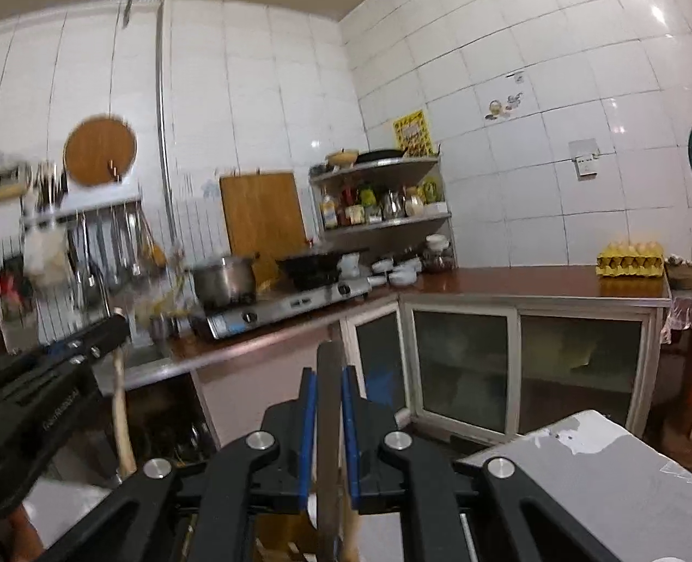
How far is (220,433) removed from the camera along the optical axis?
0.99 meters

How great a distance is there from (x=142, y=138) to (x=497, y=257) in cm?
189.5

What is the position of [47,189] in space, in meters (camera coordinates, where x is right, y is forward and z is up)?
(-1.230, 0.943, 0.395)

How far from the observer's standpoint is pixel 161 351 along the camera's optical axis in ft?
3.48

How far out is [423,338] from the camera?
1456 millimetres

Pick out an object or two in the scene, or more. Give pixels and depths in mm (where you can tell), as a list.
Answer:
- metal utensil (329, 421)
- hanging ladles (118, 246): 1204 mm

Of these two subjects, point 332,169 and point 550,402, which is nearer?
point 550,402

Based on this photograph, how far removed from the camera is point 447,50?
5.006 feet

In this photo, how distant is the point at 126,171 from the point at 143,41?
0.81m

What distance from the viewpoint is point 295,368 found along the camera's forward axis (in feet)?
3.96

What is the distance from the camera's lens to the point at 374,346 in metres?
1.39

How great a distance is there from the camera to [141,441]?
40.30 inches

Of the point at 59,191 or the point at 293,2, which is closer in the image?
the point at 59,191

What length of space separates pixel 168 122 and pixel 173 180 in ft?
1.05

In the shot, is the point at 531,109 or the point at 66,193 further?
the point at 531,109

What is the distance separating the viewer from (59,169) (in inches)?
40.84

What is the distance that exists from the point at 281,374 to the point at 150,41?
1851mm

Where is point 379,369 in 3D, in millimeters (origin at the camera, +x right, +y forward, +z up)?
(148, 1420, -383)
